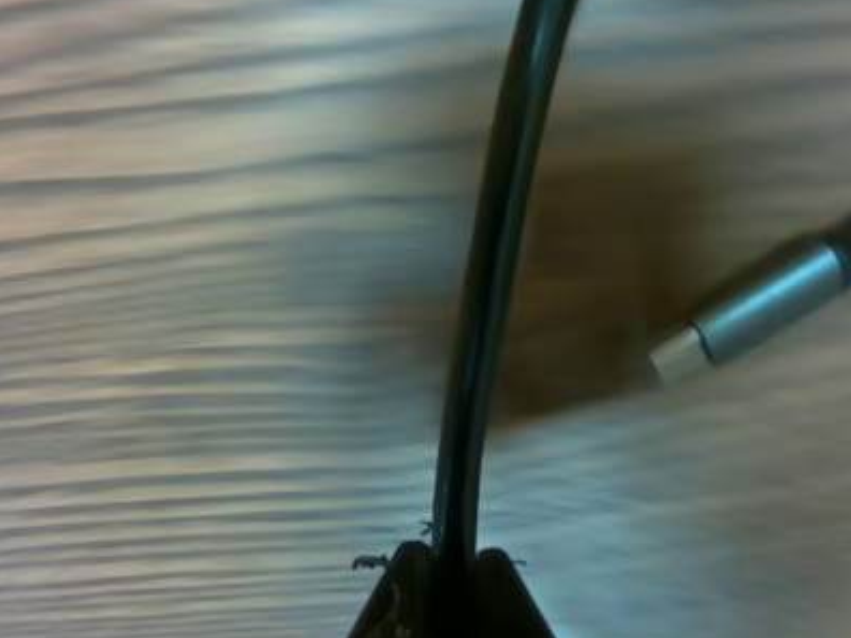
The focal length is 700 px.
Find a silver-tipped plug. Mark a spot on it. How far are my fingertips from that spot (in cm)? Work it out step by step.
Where the fingertips would meet: at (467, 581), depth ≈ 9.5 cm
Silver-tipped plug: at (791, 282), depth ≈ 10.0 cm
Forward = object depth - fingertip depth = 10.0 - 9.5 = 0.5 cm
Right of the fingertips ≈ 4.7 cm
Down from the fingertips ≈ -4.1 cm
Straight-line distance = sqrt(forward^2 + right^2 + down^2) = sqrt(0.5^2 + 4.7^2 + (-4.1)^2) = 6.3 cm
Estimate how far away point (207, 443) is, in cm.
12.0
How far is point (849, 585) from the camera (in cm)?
11.8
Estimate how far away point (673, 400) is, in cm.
11.1
